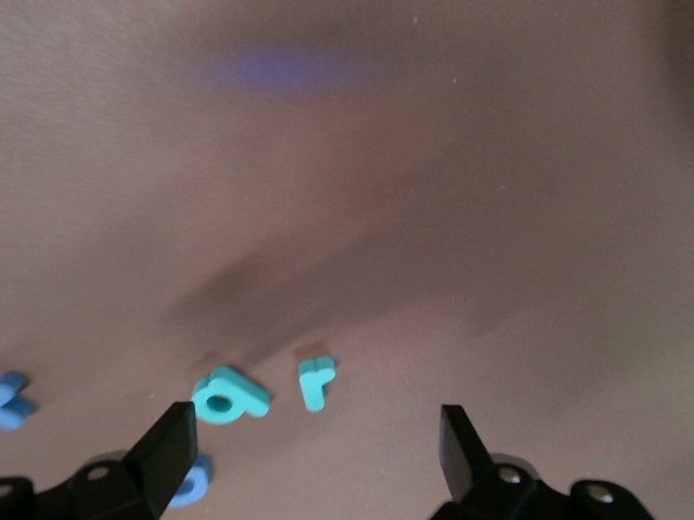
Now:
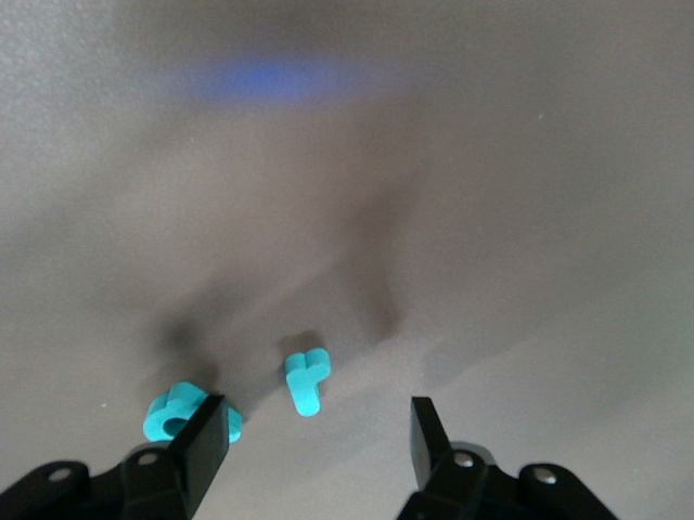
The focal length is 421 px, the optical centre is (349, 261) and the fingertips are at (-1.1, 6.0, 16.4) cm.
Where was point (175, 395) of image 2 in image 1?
[215, 376]
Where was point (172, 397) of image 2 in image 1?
[213, 377]
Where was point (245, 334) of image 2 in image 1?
[272, 323]
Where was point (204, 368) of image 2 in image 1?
[239, 355]
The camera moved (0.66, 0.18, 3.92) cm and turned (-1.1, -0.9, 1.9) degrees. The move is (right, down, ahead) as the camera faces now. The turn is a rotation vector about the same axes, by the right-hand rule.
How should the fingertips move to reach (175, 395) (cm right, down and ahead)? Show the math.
In image 1: (215, 376)
Lens distortion: small
Without the rotation = (215, 376) rotated by (1.1, 0.9, -1.9) degrees = (227, 371)
Shift in x = 227 - 175 = 52 px
Pixels from centre = 227 - 349 = -122 px
Depth = (focal length · move right - pixels from centre · move ahead) / shift = (421 · 0.66 - (-122) · 3.92) / 52 = (277.86 - (-478.24)) / 52 = 756.1 / 52 = 14.5 cm
Right of the camera = (x - centre x) · depth / focal length = (175 - 349) · 14.5 / 421 = -6.0 cm
Down from the camera = (y - centre y) · depth / focal length = (395 - 261) · 14.5 / 421 = 4.6 cm
Offset = (right, down, depth) - fingertips = (-6.0, 4.6, 14.5) - (-1.1, 6.0, 16.4) = (-4.9, -1.4, -1.9) cm
Between the fingers? maybe
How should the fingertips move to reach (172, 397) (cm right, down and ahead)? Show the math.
In image 1: (213, 377)
Lens distortion: small
Without the rotation = (213, 377) rotated by (1.1, 0.9, -1.9) degrees = (225, 372)
Shift in x = 225 - 172 = 53 px
Pixels from centre = 225 - 349 = -124 px
Depth = (focal length · move right - pixels from centre · move ahead) / shift = (421 · 0.66 - (-124) · 3.92) / 53 = (277.86 - (-486.08)) / 53 = 763.94 / 53 = 14.4 cm
Right of the camera = (x - centre x) · depth / focal length = (172 - 349) · 14.4 / 421 = -6.1 cm
Down from the camera = (y - centre y) · depth / focal length = (397 - 261) · 14.4 / 421 = 4.7 cm
Offset = (right, down, depth) - fingertips = (-6.1, 4.7, 14.4) - (-1.1, 6.0, 16.4) = (-5.0, -1.3, -2.0) cm
Between the fingers? no
